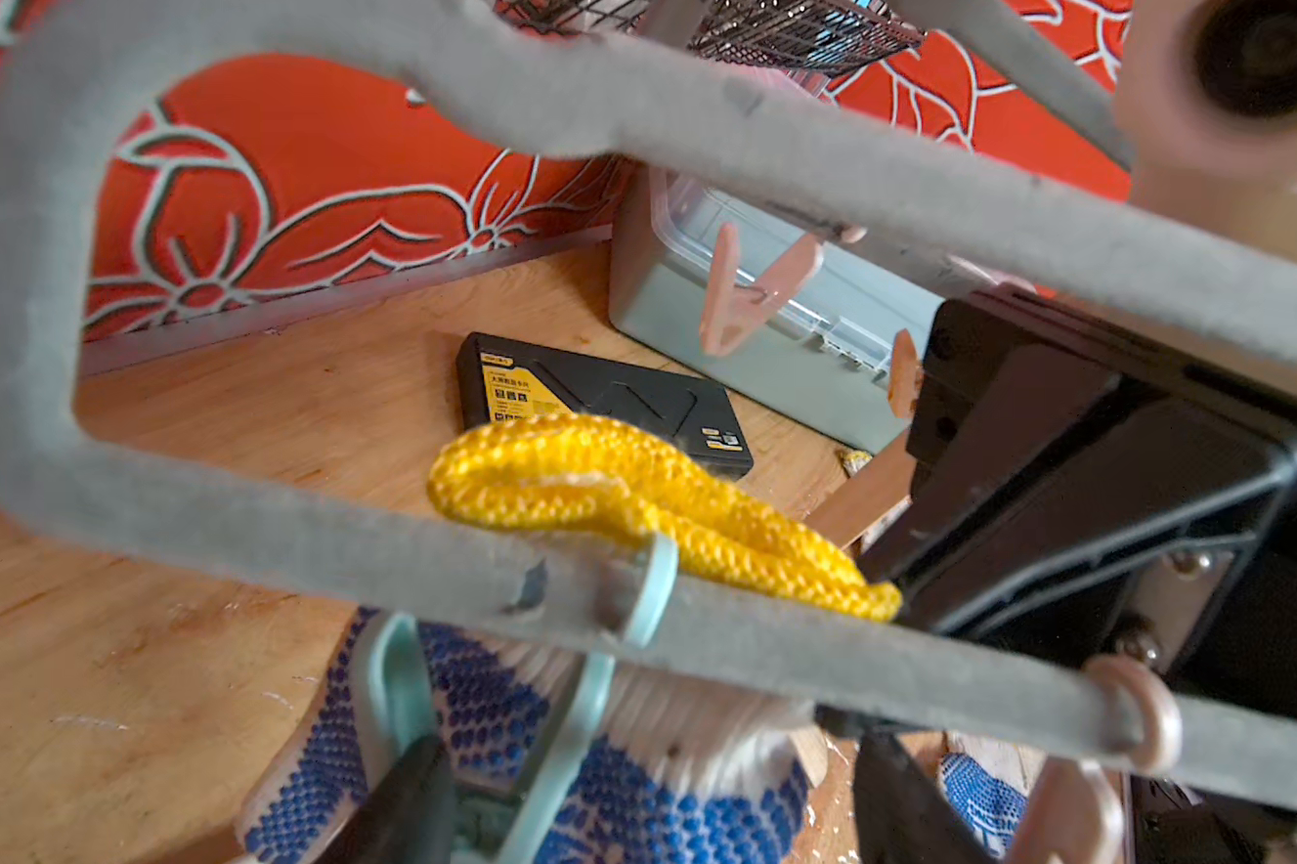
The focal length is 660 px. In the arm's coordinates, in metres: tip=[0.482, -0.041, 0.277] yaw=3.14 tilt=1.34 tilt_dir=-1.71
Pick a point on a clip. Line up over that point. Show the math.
Clip: pixel (548, 767)
Spot straight below the gripper: (596, 801)
Gap right in the picture ≈ -0.013 m
Gap up in the picture ≈ -0.001 m
Picture right, in the arm's axes = (cos(yaw), sin(yaw)) = (cos(3.14), sin(3.14)) = (-1.000, 0.002)
Picture up, in the arm's axes = (-sin(yaw), cos(yaw)) = (-0.002, -1.000)
Move = gap right × picture right + gap up × picture up = -0.013 × (-1.000, 0.002) + (-0.001) × (-0.002, -1.000) = (0.013, 0.001) m
Target = tip + move = (0.482, -0.041) + (0.013, 0.001) = (0.495, -0.040) m
Distance to move = √(0.013² + 0.001²) = 0.013 m
Lined up to begin with (within 0.02 m)? 0.013 < 0.02, so yes
